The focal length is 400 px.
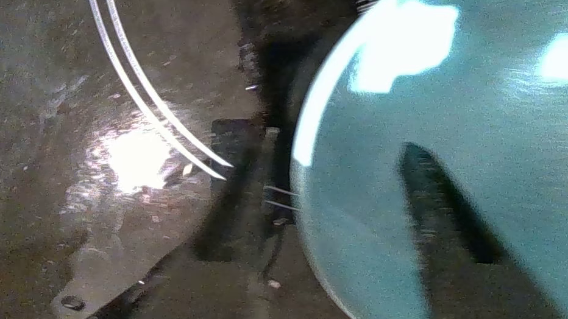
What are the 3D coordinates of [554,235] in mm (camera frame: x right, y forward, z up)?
(102, 145, -29)

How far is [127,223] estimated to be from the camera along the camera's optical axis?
0.183 m

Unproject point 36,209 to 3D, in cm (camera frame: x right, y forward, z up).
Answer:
(-10.7, 17.5, -2.1)

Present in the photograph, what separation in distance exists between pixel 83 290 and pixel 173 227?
5.1 centimetres

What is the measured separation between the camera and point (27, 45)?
16.1cm

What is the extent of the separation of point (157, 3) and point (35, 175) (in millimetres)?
89

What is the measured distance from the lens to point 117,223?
182mm

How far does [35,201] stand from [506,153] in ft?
0.639

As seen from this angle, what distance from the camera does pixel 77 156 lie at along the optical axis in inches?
6.81

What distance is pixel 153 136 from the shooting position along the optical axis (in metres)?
0.174

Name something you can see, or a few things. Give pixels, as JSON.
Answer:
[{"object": "blue bowl", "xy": [518, 139]}]

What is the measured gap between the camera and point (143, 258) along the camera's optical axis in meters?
0.186

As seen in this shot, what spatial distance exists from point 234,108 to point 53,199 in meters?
0.088

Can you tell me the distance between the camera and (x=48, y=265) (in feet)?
0.593

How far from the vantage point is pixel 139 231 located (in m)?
0.184
